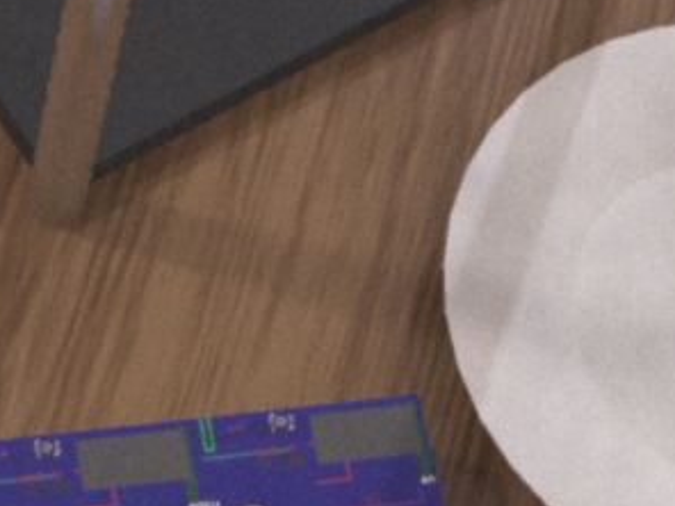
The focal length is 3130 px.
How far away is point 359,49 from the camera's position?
0.98 meters

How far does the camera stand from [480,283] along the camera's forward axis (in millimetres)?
937

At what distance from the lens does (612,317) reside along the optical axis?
95.1 cm

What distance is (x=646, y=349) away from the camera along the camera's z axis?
94.8 centimetres

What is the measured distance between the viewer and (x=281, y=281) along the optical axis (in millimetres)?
941

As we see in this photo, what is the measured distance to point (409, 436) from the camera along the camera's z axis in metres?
0.89
